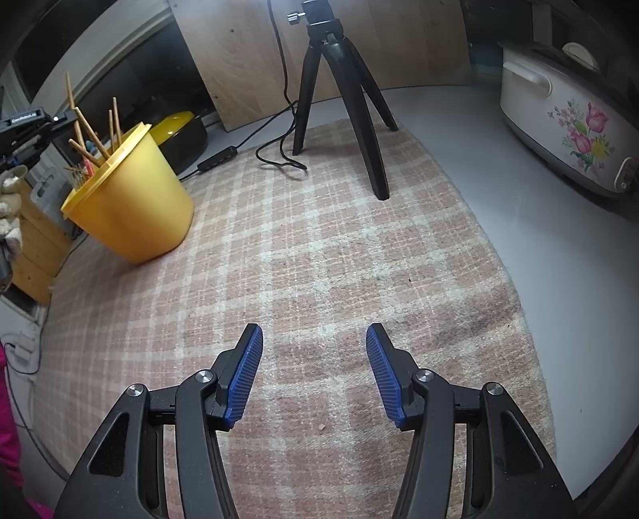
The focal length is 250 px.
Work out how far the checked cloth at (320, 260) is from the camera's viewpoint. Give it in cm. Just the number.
20.7
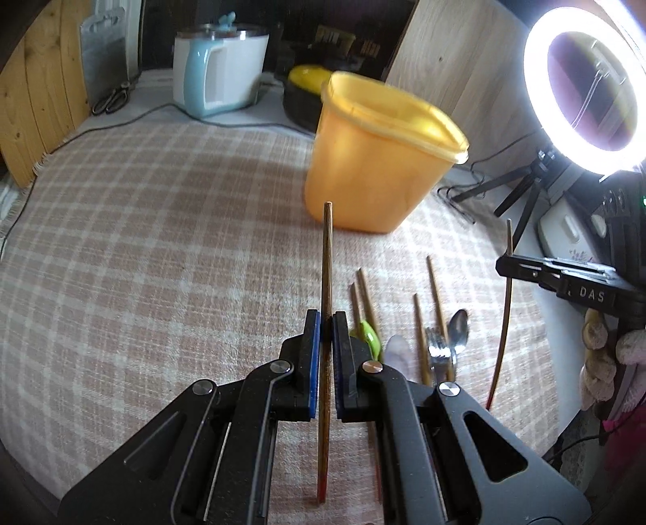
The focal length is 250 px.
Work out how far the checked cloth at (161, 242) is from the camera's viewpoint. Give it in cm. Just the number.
20.6
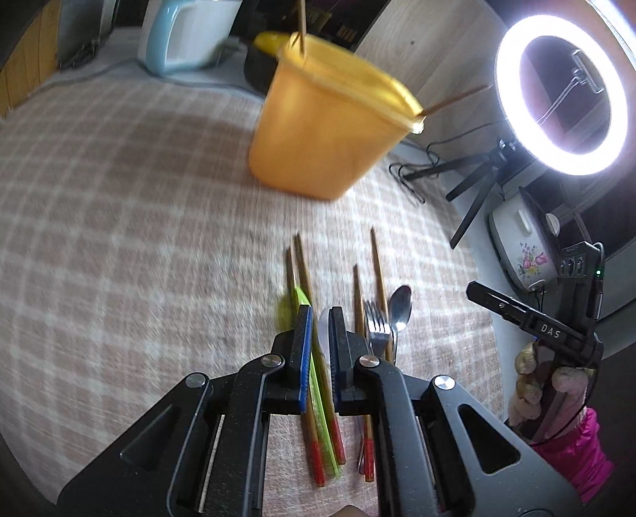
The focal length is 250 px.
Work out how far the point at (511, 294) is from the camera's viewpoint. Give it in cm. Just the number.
46.5
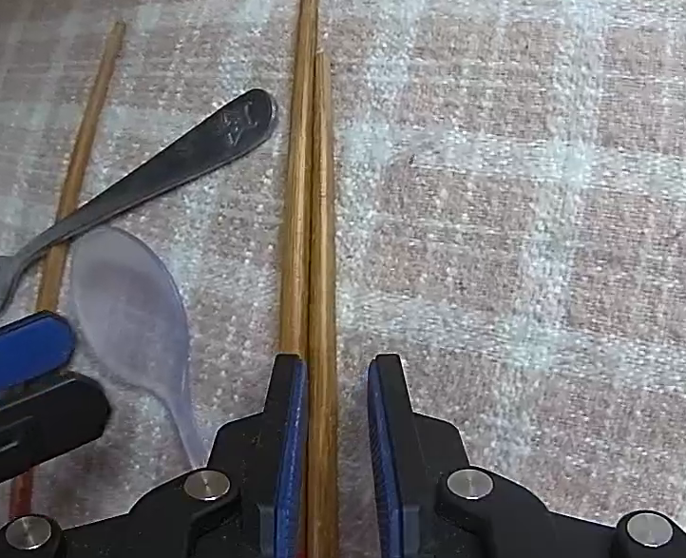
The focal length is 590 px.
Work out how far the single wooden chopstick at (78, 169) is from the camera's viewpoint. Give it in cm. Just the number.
18.4
